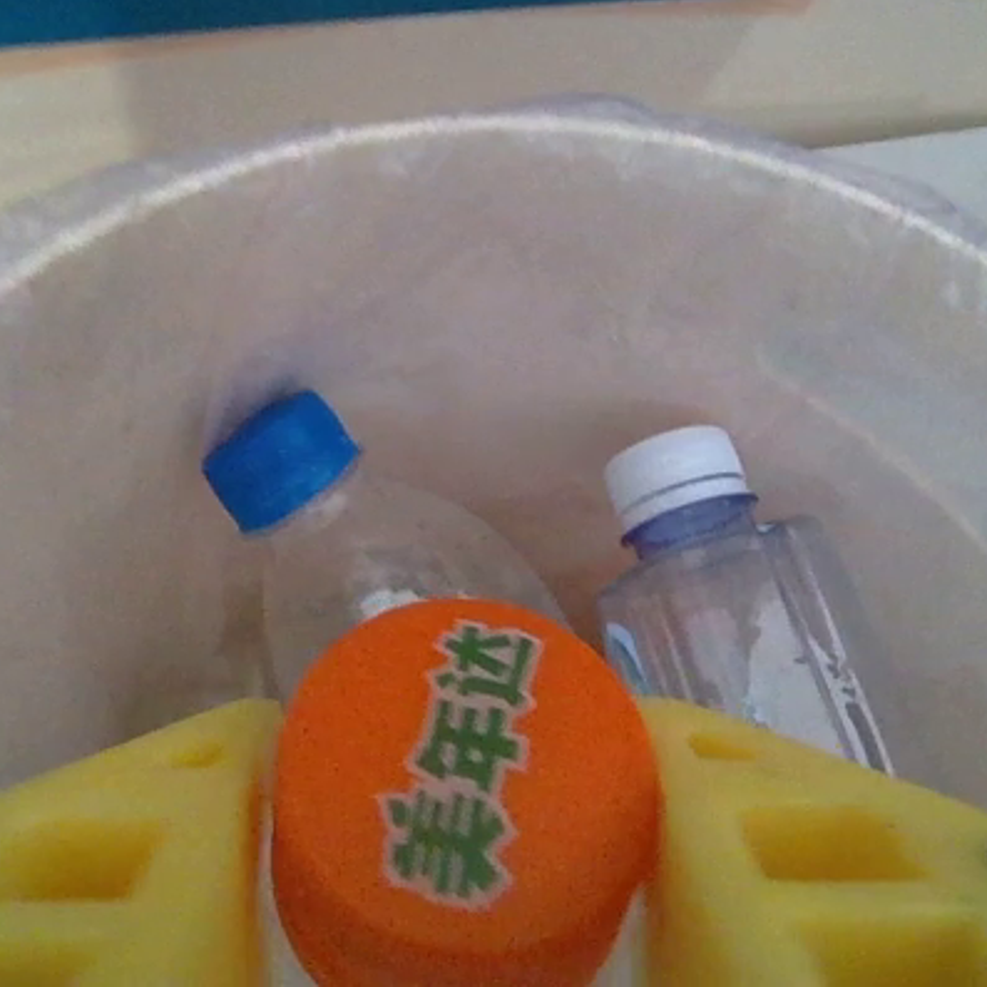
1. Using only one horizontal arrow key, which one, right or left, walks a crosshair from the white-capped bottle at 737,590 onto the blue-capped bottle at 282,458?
Left
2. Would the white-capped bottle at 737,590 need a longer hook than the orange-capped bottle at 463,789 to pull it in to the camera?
Yes
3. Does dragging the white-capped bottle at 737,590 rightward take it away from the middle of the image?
Yes
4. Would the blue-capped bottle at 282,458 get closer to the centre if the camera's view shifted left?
Yes
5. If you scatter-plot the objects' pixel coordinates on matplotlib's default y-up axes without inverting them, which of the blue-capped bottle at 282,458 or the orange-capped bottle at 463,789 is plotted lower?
The blue-capped bottle
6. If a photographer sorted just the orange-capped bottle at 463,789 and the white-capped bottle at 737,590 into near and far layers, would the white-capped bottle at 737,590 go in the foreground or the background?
The background
